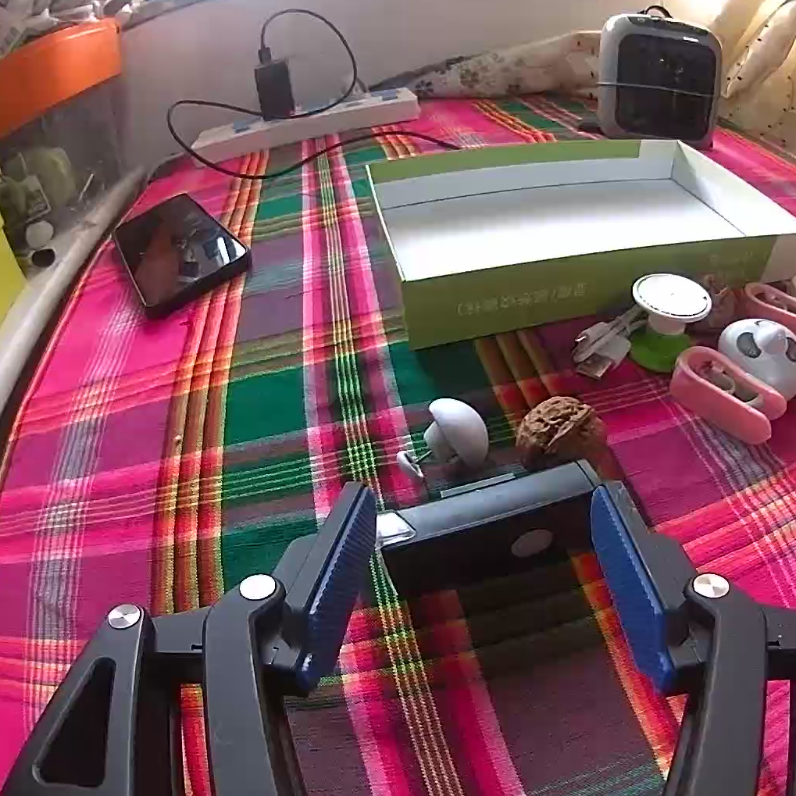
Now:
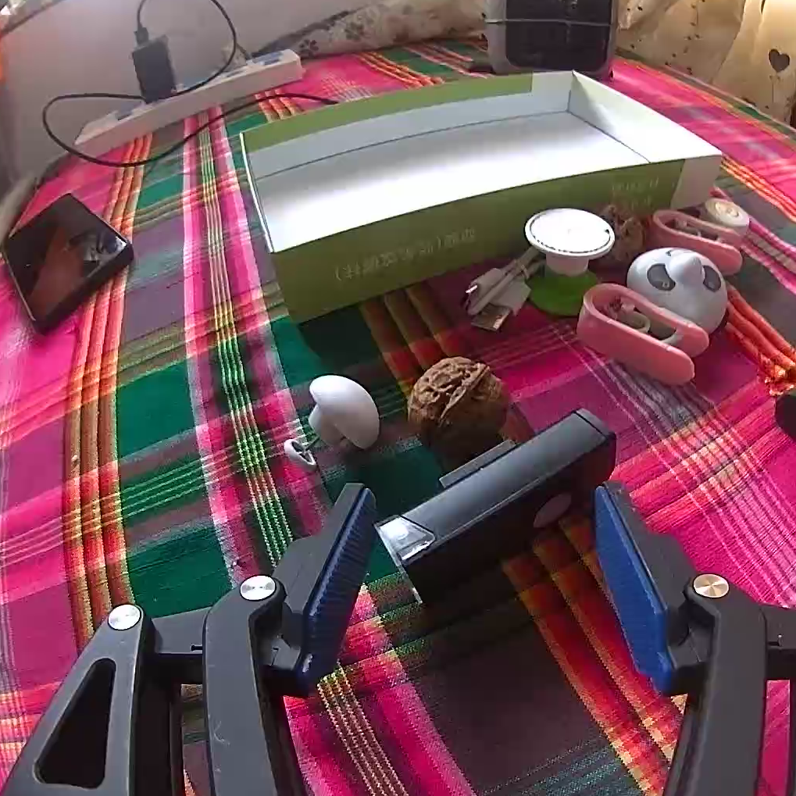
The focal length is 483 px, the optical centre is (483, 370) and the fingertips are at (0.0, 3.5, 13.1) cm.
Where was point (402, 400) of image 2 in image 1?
[509, 430]
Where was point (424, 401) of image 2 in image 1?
[535, 429]
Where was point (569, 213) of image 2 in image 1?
[672, 278]
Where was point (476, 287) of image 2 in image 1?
[585, 337]
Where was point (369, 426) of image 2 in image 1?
[479, 448]
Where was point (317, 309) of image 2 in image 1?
[434, 339]
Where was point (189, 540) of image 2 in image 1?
[289, 528]
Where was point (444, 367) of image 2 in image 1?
[555, 403]
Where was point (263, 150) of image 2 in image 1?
[385, 184]
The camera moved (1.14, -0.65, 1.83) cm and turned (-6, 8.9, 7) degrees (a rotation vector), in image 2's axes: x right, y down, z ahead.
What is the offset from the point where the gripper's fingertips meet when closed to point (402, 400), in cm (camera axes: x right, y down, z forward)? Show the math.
Match in image 1: (509, 430)
Lens distortion: small
Without the rotation = (509, 430) rotated by (6, -8.9, -7) degrees = (438, 380)
Parallax in x = 438 - 402 = 36 px
Pixels from centre = 438 - 483 = -45 px
Depth = (focal length * move right - pixels from centre * move ahead) / parallax = (483 * 1.14 - (-45) * 1.83) / 36 = (550.62 - (-82.35)) / 36 = 632.97 / 36 = 17.6 cm
Right of the camera = (x - centre x) * depth / focal length = (402 - 483) * 17.6 / 483 = -3.0 cm
Down from the camera = (y - centre y) * depth / focal length = (400 - 370) * 17.6 / 483 = 1.1 cm
Offset = (right, down, depth) - fingertips = (-3.0, 1.1, 17.6) - (0.0, 3.5, 13.1) = (-3.0, -2.4, 4.5) cm
Is that point where the fingertips would close? no
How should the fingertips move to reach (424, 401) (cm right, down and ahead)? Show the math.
Match in image 1: (535, 429)
Lens distortion: small
Without the rotation = (535, 429) rotated by (6, -8.9, -7) degrees = (463, 376)
Parallax in x = 463 - 424 = 39 px
Pixels from centre = 463 - 483 = -20 px
Depth = (focal length * move right - pixels from centre * move ahead) / parallax = (483 * 1.14 - (-20) * 1.83) / 39 = (550.62 - (-36.6)) / 39 = 587.22 / 39 = 15.1 cm
Right of the camera = (x - centre x) * depth / focal length = (424 - 483) * 15.1 / 483 = -1.8 cm
Down from the camera = (y - centre y) * depth / focal length = (401 - 370) * 15.1 / 483 = 1.0 cm
Offset = (right, down, depth) - fingertips = (-1.8, 1.0, 15.1) - (0.0, 3.5, 13.1) = (-1.8, -2.5, 2.0) cm
Is that point where the fingertips would close? no
